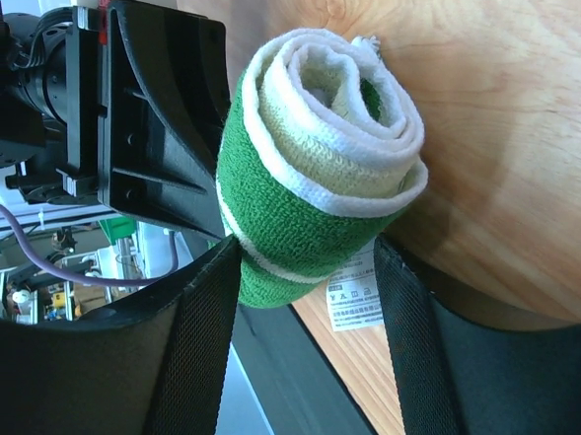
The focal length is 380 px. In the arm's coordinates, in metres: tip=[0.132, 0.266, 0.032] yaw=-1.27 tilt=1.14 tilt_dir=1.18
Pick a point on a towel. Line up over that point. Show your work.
Towel: pixel (321, 166)
Going straight down, the gripper lands at: (358, 237)
Error right in the picture ~ 0.044 m (as if seen from straight overhead; perspective puts the point's pixel left of the landing spot)
Error up in the picture ~ 0.041 m
Picture right, in the arm's axes = (cos(yaw), sin(yaw)) = (cos(-1.27), sin(-1.27)) = (0.296, -0.955)
Picture up, in the arm's axes = (-sin(yaw), cos(yaw)) = (0.955, 0.296)
Move = error right * picture right + error up * picture up = 0.044 * (0.296, -0.955) + 0.041 * (0.955, 0.296) = (0.052, -0.030) m
New position = tip + move = (0.132, 0.266) + (0.052, -0.030) = (0.184, 0.236) m
Distance to move = sqrt(0.052**2 + (-0.030)**2) = 0.060 m
Lined up before moving (within 0.02 m)? 0.060 >= 0.02, so no
